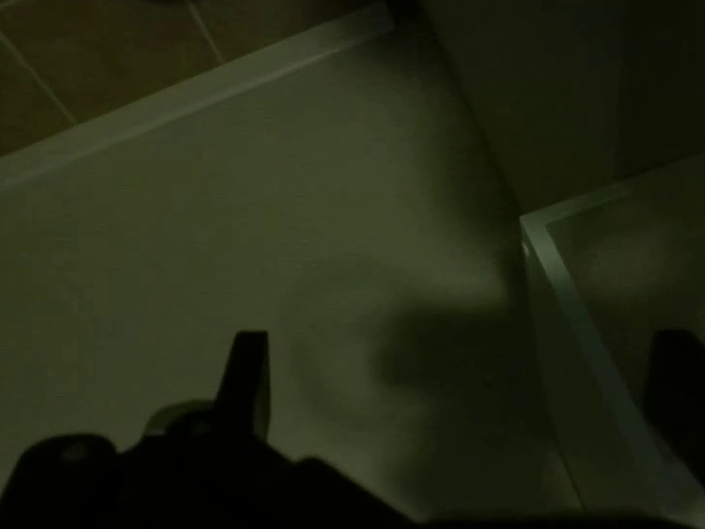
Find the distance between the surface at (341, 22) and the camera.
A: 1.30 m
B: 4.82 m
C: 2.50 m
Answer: A
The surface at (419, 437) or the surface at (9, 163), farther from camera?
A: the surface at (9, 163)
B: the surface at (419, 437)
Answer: A
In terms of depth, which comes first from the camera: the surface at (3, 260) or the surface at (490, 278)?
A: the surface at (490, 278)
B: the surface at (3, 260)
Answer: A
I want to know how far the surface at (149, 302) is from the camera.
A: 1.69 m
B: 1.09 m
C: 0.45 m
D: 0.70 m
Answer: B
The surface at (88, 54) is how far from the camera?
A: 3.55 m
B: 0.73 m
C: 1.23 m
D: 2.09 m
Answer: C
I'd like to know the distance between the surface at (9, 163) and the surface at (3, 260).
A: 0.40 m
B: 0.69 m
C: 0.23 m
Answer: C
